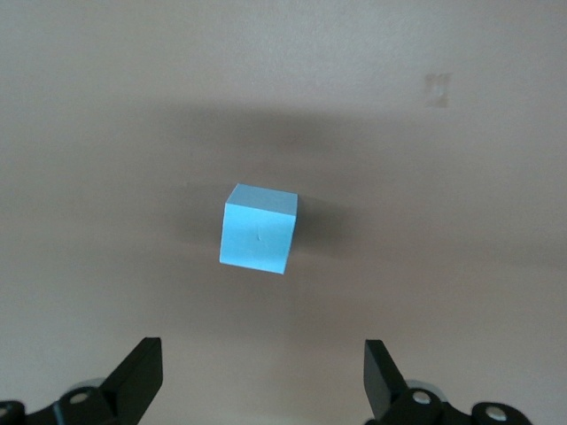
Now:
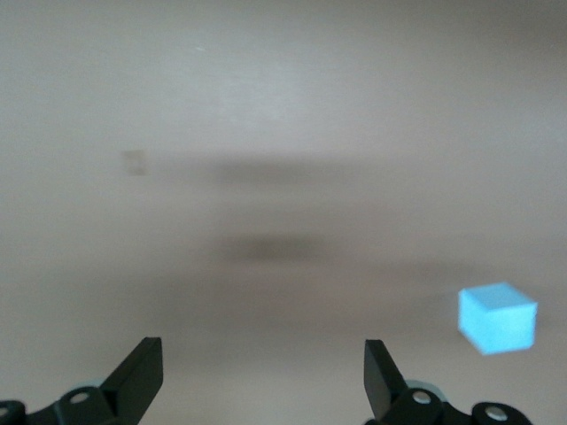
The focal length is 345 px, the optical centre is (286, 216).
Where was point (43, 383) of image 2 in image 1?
[261, 335]
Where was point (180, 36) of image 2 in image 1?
out of view
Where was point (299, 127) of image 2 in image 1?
out of view
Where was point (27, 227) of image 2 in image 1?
[285, 161]
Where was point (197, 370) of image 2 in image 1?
[430, 339]
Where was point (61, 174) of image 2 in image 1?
[343, 97]
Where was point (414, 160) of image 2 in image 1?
out of view
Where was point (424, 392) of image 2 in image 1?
on the gripper
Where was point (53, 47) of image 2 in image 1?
out of view
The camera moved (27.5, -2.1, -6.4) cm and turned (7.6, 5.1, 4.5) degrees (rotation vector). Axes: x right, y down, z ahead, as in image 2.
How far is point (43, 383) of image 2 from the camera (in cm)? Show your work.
In image 1: (261, 335)
Lens distortion: small
Without the rotation = (261, 335) rotated by (-7.6, -5.1, -4.5) degrees = (239, 393)
Shift in x = 239 - 43 = 196 px
Pixels from centre = 239 - 286 = -47 px
Depth = (focal length * move right - pixels from centre * move ahead) / shift = (345 * 27.5 - (-47) * (-6.4)) / 196 = (9487.5 - 300.8) / 196 = 9186.7 / 196 = 46.9 cm
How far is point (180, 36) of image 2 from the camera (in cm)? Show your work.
In image 1: out of view, so can't triangulate
Estimated depth ~ 36.2 cm
